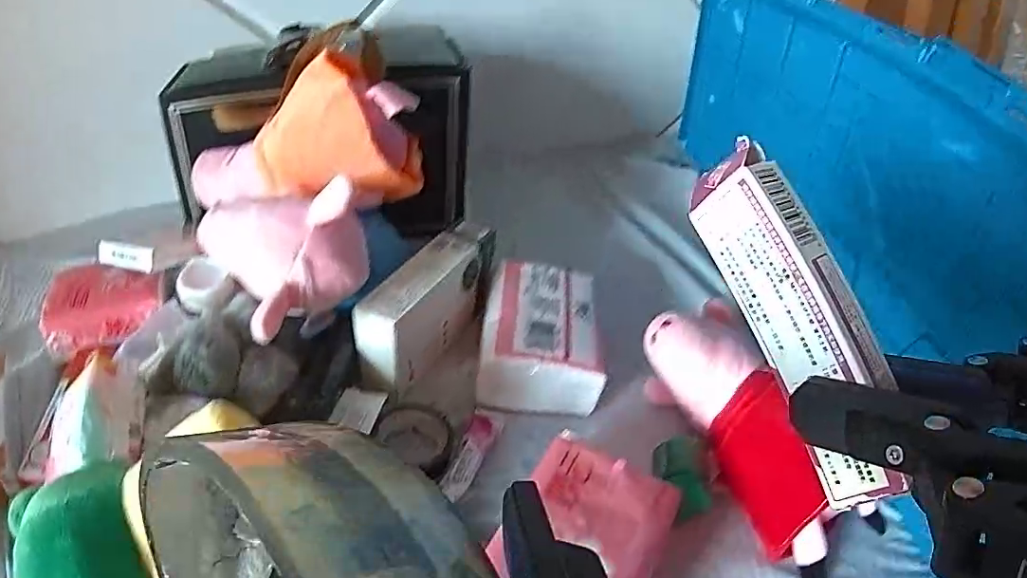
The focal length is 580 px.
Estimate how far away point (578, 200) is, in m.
0.637
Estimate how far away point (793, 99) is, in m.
0.349
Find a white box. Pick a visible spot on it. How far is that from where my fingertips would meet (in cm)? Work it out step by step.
Where the fingertips would meet: pixel (428, 499), depth ≈ 13.1 cm
White box: pixel (541, 359), depth ≈ 39.0 cm
Ahead = object depth - fingertip depth = 39.0 - 13.1 = 25.9 cm
Right of the fingertips ≈ 7.6 cm
Down from the fingertips ≈ -2.6 cm
Straight-line distance = √(ahead² + right² + down²) = √(25.9² + 7.6² + (-2.6)²) = 27.1 cm
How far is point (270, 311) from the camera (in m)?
0.348
